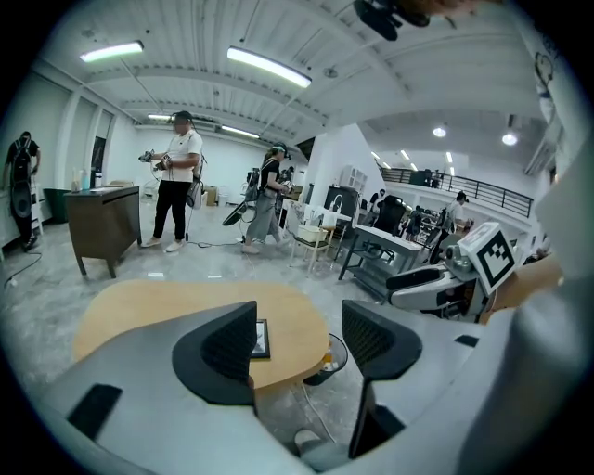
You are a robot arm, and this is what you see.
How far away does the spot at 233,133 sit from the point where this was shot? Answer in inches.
It's roughly 159.1 in from the lens.
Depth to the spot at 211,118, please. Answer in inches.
The depth is 125.2 in.
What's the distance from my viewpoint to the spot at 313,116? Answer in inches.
Roughly 98.8 in.
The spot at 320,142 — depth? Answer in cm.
Around 315.8 cm.
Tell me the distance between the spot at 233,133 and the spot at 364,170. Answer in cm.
About 474.9 cm apart.
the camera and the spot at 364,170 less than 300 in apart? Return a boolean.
true
